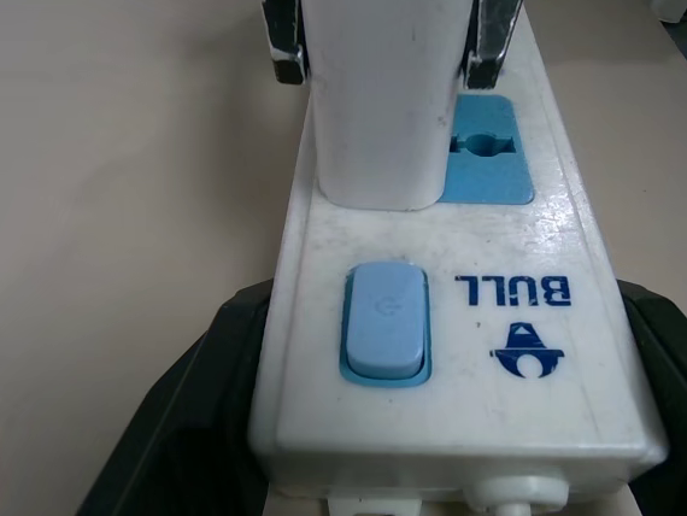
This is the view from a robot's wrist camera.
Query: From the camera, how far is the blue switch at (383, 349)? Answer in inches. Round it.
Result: Approximately 3in
